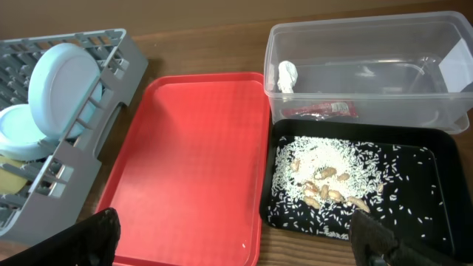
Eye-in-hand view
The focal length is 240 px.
Check whether the red sachet wrapper sits less than 20 cm away from the jaw tips. Write 1 for yes and 0 for no. 0
how far from the red tray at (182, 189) are the gripper tips right now
I need it in cm. 35.7
